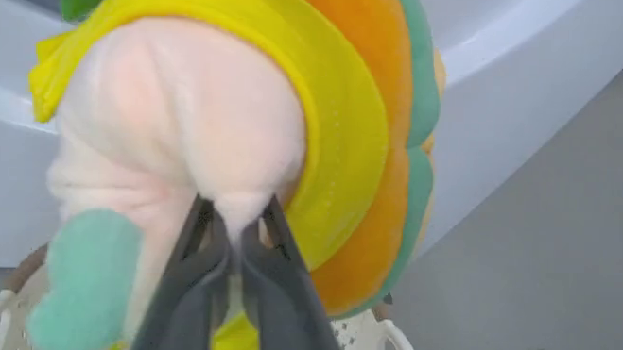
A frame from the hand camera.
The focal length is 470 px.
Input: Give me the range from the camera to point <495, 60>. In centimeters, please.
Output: 29.9 cm
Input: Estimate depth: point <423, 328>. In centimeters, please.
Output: 57.4 cm
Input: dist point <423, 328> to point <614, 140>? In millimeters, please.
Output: 638 mm
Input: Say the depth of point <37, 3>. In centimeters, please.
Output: 23.1 cm
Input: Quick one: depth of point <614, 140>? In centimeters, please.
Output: 95.5 cm
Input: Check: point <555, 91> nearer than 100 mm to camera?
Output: no
